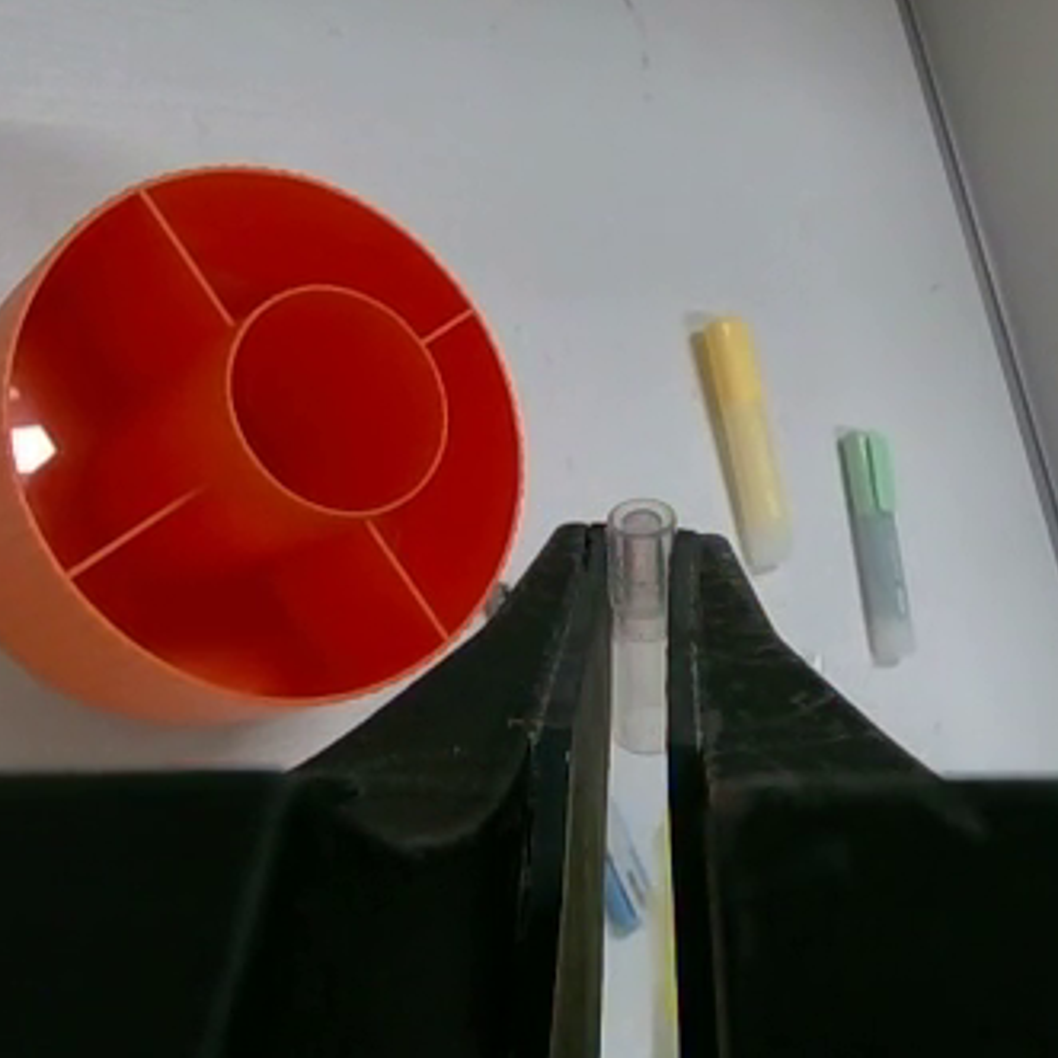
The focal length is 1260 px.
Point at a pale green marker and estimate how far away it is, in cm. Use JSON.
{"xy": [864, 449], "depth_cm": 65.5}
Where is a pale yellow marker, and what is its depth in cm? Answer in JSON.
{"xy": [730, 365], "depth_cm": 59.0}
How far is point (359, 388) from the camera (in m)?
0.348
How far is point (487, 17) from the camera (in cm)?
55.8
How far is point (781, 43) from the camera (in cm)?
72.1
